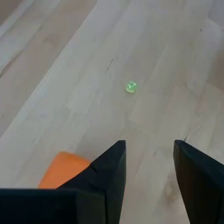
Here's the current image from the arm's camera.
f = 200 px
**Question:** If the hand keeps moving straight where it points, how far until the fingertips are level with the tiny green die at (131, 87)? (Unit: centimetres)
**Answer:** ~21.8 cm

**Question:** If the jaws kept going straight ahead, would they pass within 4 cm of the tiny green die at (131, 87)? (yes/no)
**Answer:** Yes

